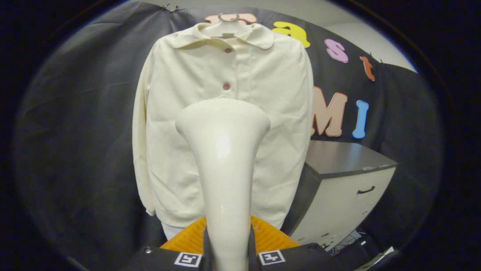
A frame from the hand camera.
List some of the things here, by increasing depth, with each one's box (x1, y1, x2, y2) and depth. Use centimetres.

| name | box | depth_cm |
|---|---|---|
| cream button shirt | [132, 23, 314, 228] | 24.1 |
| black and white cabinet | [281, 140, 397, 251] | 29.2 |

